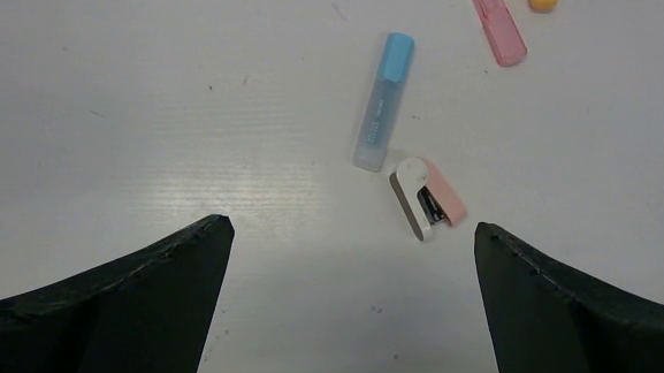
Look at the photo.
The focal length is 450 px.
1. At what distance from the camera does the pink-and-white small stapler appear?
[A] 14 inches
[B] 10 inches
A
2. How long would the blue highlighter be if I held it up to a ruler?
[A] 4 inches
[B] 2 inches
A
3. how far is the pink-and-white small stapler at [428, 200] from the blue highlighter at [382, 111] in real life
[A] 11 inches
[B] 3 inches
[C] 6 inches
B
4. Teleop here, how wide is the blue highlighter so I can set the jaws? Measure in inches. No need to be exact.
1 inch.
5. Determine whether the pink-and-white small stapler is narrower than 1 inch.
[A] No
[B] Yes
A
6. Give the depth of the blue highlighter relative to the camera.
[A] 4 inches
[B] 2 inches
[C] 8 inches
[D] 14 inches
D
